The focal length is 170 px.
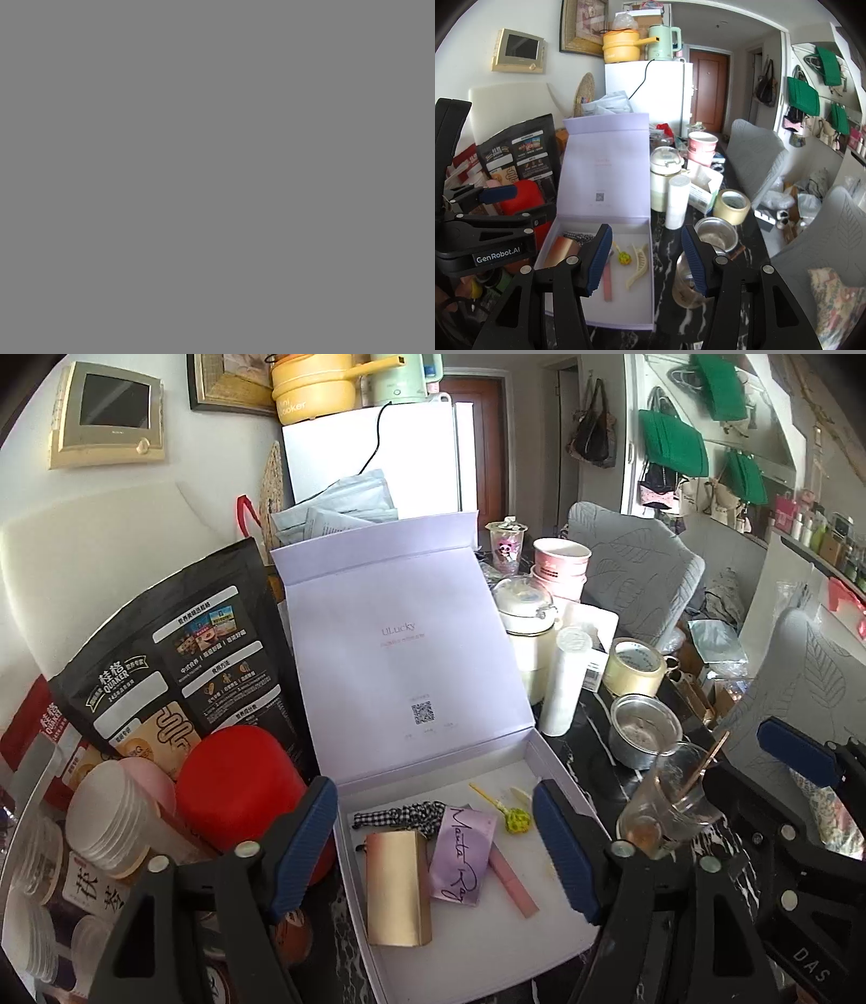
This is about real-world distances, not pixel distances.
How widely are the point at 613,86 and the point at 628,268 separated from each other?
3.043 feet

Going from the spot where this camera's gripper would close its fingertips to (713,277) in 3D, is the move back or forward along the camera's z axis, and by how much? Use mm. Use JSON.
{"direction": "back", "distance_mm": 62}

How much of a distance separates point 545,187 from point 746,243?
1.705ft

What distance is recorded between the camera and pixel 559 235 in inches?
13.41

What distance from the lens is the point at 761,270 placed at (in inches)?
2.39

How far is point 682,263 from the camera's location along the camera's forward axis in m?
0.207

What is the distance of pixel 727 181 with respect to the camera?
1.906 feet

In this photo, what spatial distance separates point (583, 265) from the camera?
0.074m

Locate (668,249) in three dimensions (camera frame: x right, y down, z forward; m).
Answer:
(0.050, 0.146, 0.346)

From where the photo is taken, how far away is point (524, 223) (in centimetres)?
10.3

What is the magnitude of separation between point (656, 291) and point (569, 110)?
796 millimetres

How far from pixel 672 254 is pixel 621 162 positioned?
0.783ft

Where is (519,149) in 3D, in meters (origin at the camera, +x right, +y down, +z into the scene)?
(-0.301, -0.081, 0.300)

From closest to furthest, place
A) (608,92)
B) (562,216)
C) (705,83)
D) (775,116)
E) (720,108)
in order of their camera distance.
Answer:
(562,216), (608,92), (775,116), (705,83), (720,108)

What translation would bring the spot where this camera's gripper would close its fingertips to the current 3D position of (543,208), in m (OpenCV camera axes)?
(-0.099, -0.013, 0.007)

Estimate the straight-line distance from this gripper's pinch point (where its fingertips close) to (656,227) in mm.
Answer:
280

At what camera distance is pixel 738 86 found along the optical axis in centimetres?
237.0

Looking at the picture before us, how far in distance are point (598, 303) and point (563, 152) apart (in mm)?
464

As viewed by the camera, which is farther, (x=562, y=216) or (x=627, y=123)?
(x=627, y=123)

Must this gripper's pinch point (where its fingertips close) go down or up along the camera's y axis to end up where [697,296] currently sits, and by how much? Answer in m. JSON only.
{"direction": "down", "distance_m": 0.108}

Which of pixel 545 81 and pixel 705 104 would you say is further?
pixel 705 104

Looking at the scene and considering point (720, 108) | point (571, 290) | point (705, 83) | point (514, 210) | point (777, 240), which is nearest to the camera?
point (571, 290)

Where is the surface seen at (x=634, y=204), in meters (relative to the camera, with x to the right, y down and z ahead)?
(-0.027, 0.044, 0.354)

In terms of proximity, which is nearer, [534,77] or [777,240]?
[534,77]

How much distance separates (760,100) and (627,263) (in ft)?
7.192

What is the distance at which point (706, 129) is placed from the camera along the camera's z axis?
3.546 metres

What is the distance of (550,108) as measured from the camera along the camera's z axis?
19.71 inches
